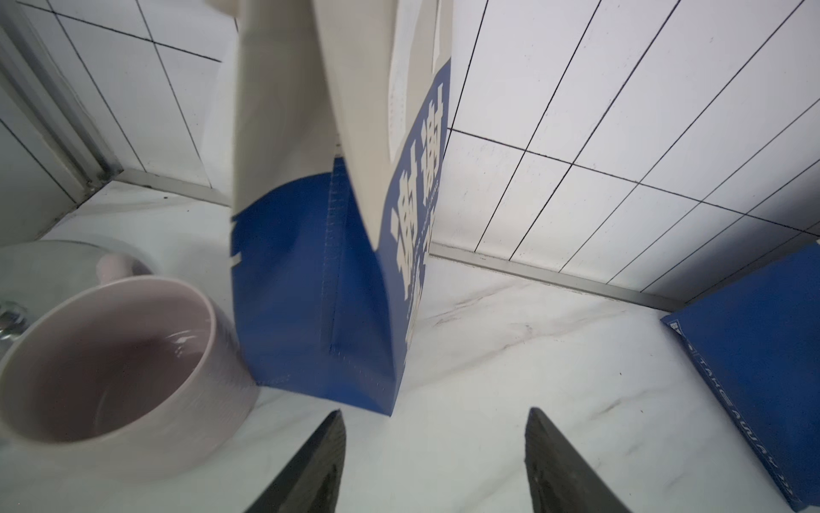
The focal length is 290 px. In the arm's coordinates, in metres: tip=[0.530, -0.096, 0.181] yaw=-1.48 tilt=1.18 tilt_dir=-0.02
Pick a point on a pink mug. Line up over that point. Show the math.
Pink mug: pixel (111, 355)
Where the gripper would land: (373, 472)
Gap right in the picture ≈ -0.182 m
Gap up in the picture ≈ 0.054 m
Picture right, in the arm's axes = (cos(yaw), sin(yaw)) = (cos(-1.48), sin(-1.48)) = (0.091, -0.996)
Picture up, in the arm's axes = (-sin(yaw), cos(yaw)) = (0.996, 0.091)
Move = gap right × picture right + gap up × picture up = -0.182 × (0.091, -0.996) + 0.054 × (0.996, 0.091) = (0.037, 0.186) m
Target = tip + move = (0.530, -0.096) + (0.037, 0.186) = (0.567, 0.090) m
Distance to move = √(0.037² + 0.186²) = 0.190 m
Lined up already (within 0.02 m)? 0.190 ≥ 0.02, so no
